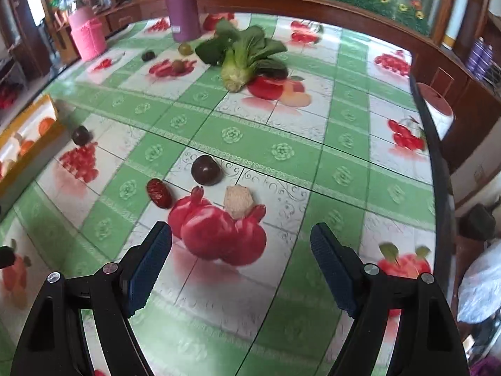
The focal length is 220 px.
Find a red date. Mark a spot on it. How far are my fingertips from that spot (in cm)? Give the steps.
Where the fingertips would meet: pixel (240, 226), depth ~ 12.9 cm
Red date: pixel (159, 193), depth ~ 17.7 cm
Ahead = object depth - fingertip depth = 17.7 - 12.9 = 4.8 cm
Right of the fingertips ~ -7.0 cm
Down from the fingertips ~ -1.3 cm
Straight-line distance = sqrt(ahead**2 + right**2 + down**2) = sqrt(4.8**2 + (-7.0)**2 + (-1.3)**2) = 8.6 cm
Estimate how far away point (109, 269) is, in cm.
6.9
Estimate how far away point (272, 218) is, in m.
0.179
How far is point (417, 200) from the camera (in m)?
0.176
